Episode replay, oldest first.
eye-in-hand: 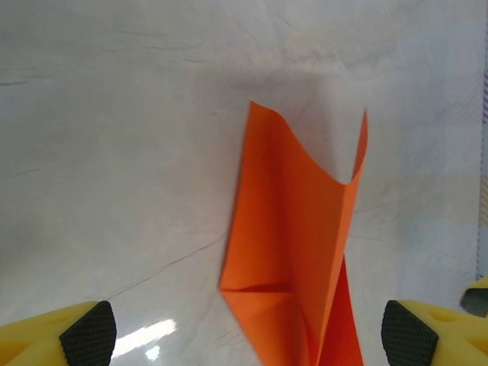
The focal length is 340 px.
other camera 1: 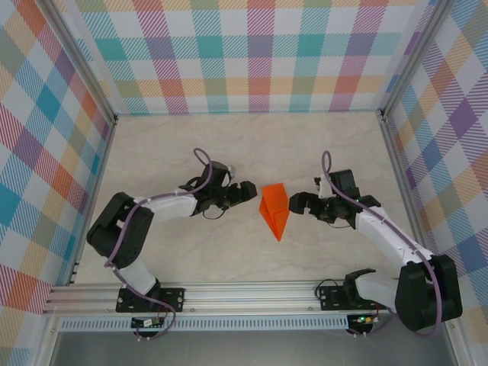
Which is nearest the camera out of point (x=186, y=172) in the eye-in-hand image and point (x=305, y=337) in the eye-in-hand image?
Point (x=186, y=172) in the eye-in-hand image
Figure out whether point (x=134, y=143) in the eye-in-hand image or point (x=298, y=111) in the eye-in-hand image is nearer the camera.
Point (x=134, y=143) in the eye-in-hand image
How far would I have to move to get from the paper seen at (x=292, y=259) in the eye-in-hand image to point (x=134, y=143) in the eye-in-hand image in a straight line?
105mm
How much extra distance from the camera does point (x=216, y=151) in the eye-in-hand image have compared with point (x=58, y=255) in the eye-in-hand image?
45mm
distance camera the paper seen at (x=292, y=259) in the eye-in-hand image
185mm
